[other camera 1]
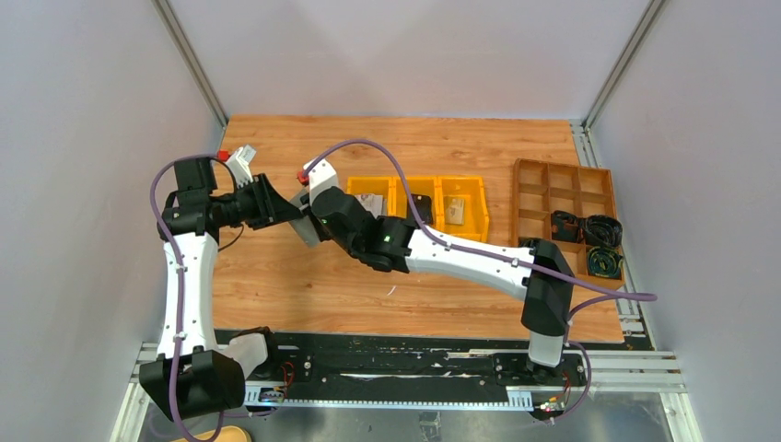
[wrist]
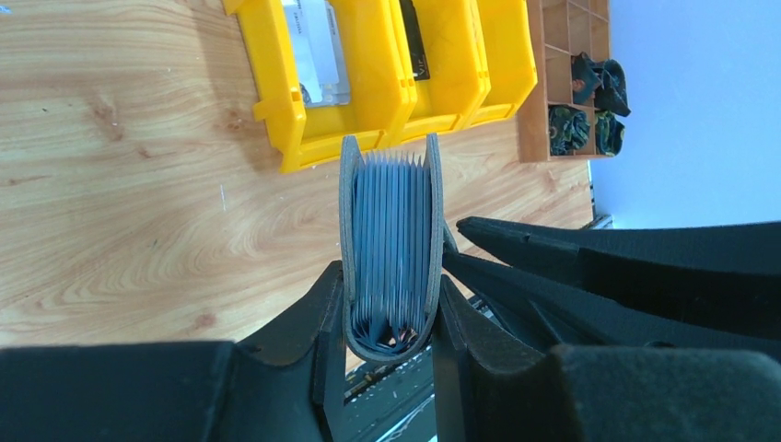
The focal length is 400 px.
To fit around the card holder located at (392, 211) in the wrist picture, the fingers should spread 3.0 centimeters.
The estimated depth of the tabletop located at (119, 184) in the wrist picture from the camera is 28.7 centimeters.
